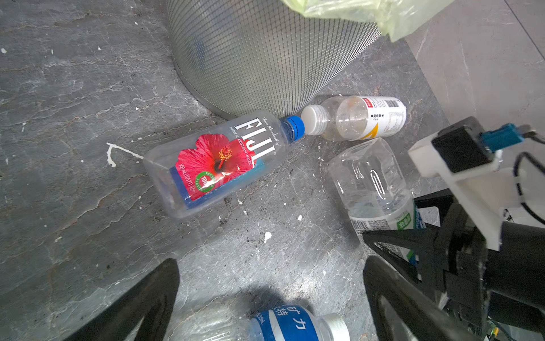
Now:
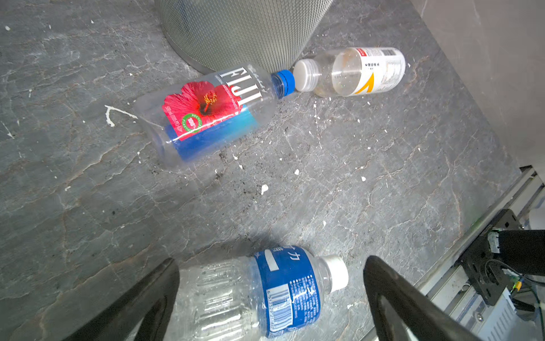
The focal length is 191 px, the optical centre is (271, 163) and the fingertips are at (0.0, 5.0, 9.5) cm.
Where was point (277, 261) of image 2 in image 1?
[283, 331]
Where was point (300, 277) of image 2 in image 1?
out of view
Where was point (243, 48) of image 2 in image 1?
[258, 95]
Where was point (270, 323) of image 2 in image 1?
out of view
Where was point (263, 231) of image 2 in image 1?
[265, 283]
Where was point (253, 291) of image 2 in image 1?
out of view
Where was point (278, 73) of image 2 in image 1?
[288, 118]
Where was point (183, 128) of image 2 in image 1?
[196, 188]
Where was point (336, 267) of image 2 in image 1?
[338, 333]
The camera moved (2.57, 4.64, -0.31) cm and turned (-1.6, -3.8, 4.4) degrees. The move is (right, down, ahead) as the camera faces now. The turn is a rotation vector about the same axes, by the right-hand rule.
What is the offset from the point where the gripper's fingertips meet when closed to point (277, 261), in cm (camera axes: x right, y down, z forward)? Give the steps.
Same point in image 1: (283, 331)
Lens distortion: small
Without the rotation = (283, 331) rotated by (1.6, 3.8, -4.4) degrees = (308, 321)
Shift in y = 321 - 261 = 60 px
Pixels from centre = 321 - 163 = 158 px
Depth = (focal length × move down - pixels from centre × move ahead) / shift = (191 × 4.64 - 158 × (-0.31)) / 60 = (886.24 - (-48.98)) / 60 = 935.22 / 60 = 15.6 cm
Right of the camera ≈ 0.4 cm
Down from the camera ≈ 7.5 cm
Offset = (right, down, depth) - fingertips = (0.4, 7.5, 15.6) - (0.0, 5.0, 9.5) = (0.4, 2.5, 6.1) cm
If I closed now, would that point be between the fingertips? no
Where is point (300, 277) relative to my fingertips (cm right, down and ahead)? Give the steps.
Same point in image 1: out of view, so can't triangulate
Depth ≈ 15.9 cm
Right of the camera ≈ 2.4 cm
Down from the camera ≈ 8.8 cm
Offset = (right, down, depth) - fingertips = (2.4, 8.8, 15.9) - (0.0, 5.0, 9.5) = (2.4, 3.8, 6.4) cm
If I closed now, would that point be between the fingertips? no
